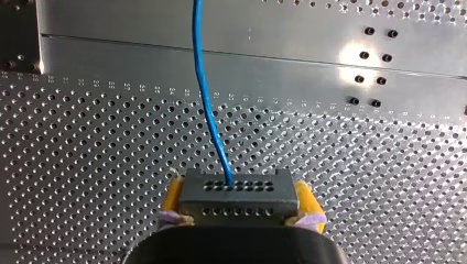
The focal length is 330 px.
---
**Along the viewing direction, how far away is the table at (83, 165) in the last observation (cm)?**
47.7

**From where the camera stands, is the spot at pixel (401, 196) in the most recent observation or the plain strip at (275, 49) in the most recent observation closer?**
plain strip at (275, 49) in the most recent observation

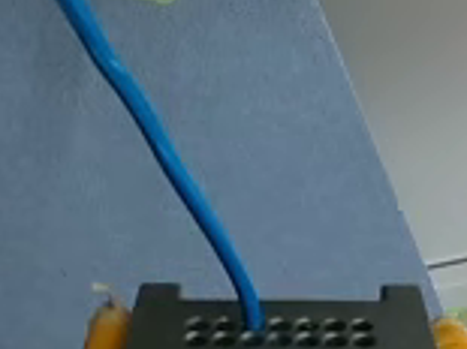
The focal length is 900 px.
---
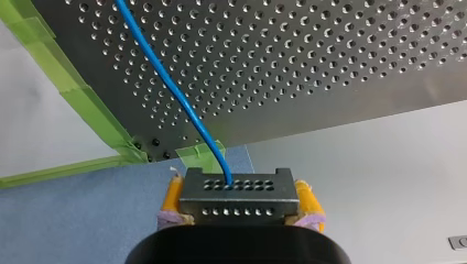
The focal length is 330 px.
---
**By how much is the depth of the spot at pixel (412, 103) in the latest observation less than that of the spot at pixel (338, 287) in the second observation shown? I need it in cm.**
32.4

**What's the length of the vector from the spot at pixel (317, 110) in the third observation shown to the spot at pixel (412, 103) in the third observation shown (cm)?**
11.1

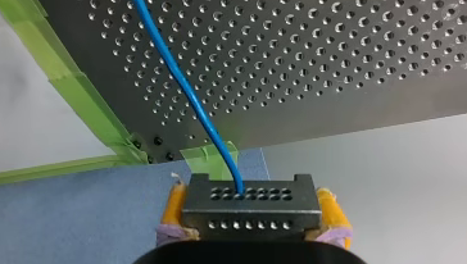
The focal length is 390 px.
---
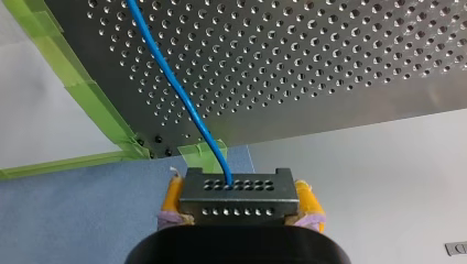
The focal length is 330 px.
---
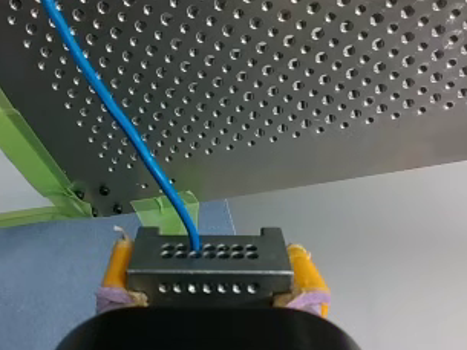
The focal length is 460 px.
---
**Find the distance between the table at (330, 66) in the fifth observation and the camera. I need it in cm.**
36.4

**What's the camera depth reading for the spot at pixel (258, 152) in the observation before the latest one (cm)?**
81.7

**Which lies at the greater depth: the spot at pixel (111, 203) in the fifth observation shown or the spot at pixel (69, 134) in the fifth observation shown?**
spot at pixel (111, 203) in the fifth observation shown

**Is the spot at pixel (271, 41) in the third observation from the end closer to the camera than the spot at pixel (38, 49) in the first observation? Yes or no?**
yes

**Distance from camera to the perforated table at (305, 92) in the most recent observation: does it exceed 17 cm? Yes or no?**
yes

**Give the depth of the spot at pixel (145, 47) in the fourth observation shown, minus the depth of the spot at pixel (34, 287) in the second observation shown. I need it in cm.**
-34.0

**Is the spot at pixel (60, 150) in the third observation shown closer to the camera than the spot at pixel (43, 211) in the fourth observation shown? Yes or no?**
yes

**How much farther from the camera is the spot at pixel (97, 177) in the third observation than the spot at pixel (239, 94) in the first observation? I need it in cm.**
19.1

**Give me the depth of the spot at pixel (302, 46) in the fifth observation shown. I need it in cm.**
34.8

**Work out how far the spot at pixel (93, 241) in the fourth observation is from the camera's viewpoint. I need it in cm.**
68.5

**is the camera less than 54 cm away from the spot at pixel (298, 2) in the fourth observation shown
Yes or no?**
yes

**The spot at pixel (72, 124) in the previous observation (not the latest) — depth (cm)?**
46.3

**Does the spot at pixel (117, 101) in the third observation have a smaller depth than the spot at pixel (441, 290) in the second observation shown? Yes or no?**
yes

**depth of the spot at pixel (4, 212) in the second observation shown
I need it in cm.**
68.1

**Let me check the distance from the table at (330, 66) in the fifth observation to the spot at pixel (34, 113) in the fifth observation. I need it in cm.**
39.0

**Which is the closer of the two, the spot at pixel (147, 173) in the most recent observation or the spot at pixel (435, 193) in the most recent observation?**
spot at pixel (147, 173) in the most recent observation

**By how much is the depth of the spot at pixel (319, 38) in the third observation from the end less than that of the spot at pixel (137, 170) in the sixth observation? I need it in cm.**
9.1

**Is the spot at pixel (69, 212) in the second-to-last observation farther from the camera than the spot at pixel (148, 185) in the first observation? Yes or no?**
yes

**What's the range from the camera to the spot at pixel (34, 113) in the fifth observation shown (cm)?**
45.3

